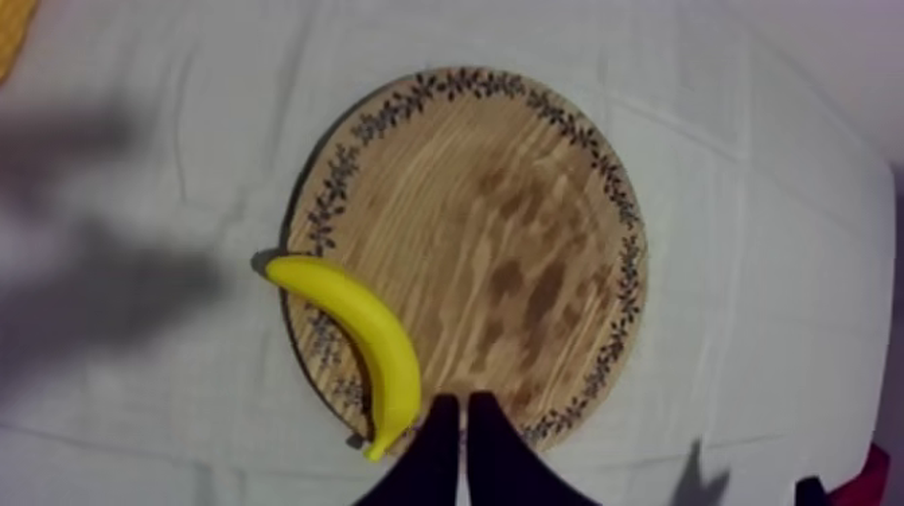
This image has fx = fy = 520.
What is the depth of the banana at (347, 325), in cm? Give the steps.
Actual span ≈ 13.6 cm
Opposite edges: (309, 258), (405, 429)
Span in pixels = √((405 - 309)² + (429 - 258)²) = 196 px
Distance = focal length × actual span / span in pixels = 520 × 13.6 / 196 = 36.1 cm
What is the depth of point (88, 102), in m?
0.288
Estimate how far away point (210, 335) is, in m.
0.330
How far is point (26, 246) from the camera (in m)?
0.270
